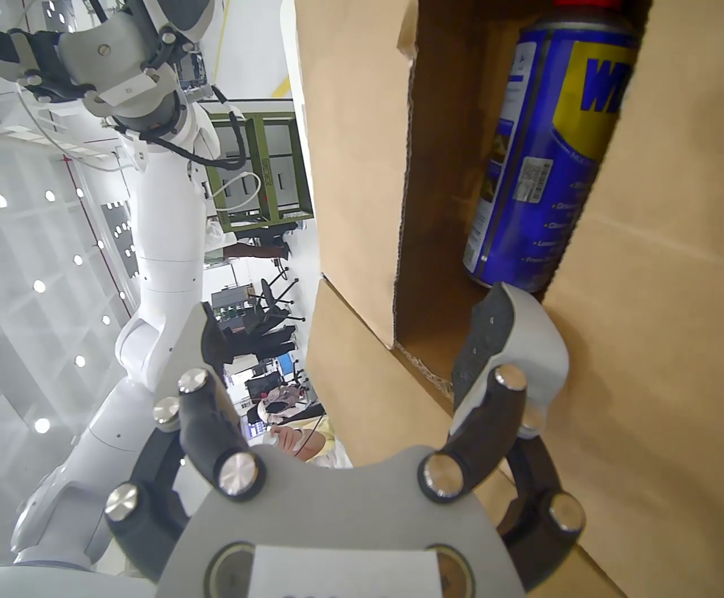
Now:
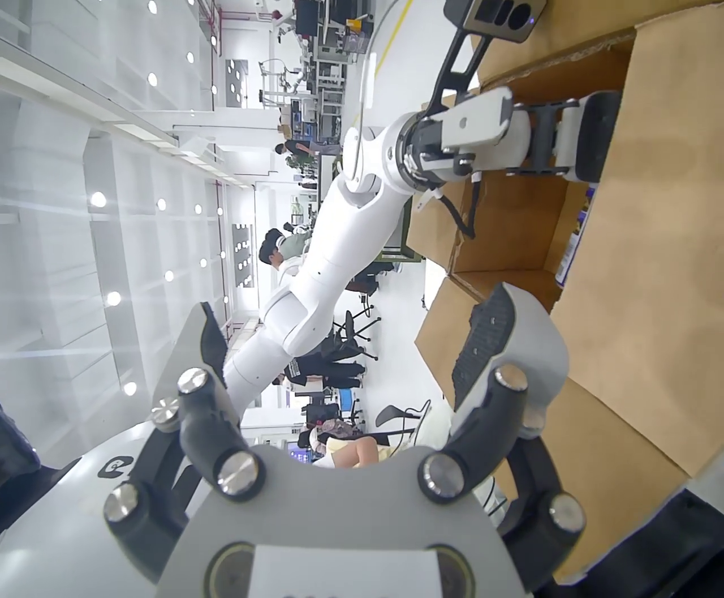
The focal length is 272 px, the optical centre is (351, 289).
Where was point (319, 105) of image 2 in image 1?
hidden
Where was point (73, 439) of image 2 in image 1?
[1, 497]
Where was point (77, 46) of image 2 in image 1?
out of view
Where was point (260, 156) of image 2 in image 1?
hidden
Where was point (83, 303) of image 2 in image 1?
out of view
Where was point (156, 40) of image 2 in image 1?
out of view
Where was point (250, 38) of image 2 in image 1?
out of view
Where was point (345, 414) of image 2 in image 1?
[288, 378]
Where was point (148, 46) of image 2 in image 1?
out of view
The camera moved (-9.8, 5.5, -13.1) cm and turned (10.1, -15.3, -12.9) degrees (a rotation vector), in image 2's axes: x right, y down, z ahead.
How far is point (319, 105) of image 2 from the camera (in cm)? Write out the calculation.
Match in image 1: hidden, so can't triangulate
Estimated depth ~ 540.8 cm
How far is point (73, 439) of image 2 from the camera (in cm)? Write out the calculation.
Match in image 1: (1, 497)
Lens distortion: too large to triangulate
Estimated depth ~ 366.7 cm
